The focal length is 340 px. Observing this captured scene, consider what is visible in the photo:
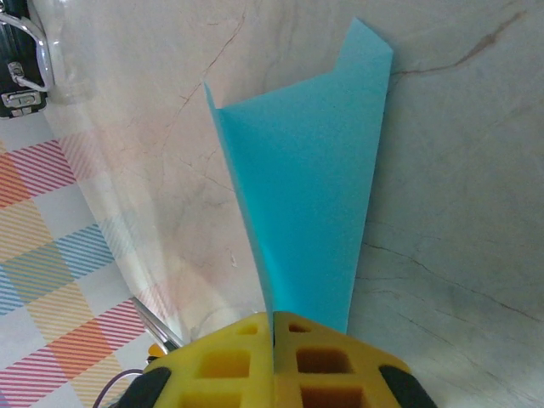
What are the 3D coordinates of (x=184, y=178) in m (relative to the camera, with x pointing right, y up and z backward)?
(-0.050, 0.016, -0.199)

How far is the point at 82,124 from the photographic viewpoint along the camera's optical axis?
360mm

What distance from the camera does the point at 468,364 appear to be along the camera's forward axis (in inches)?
3.72

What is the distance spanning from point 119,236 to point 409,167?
1.538 ft

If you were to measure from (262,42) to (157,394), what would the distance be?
0.098 m

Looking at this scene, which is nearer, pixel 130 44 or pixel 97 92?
pixel 130 44

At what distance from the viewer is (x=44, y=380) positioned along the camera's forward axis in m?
0.610

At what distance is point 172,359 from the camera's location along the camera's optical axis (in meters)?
0.067

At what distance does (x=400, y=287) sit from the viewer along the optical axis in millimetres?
103

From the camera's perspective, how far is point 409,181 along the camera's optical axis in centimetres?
8.5

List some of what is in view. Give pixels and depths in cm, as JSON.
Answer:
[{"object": "paper plane", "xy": [314, 195], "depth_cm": 10.8}]

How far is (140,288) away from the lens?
20.68 inches

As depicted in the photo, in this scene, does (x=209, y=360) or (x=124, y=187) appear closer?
(x=209, y=360)

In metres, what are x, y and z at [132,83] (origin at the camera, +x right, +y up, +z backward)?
(-0.083, 0.074, -0.203)

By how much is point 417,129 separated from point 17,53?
443 millimetres

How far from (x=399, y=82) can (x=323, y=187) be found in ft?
0.125

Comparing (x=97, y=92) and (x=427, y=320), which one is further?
(x=97, y=92)

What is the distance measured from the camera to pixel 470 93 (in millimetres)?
67
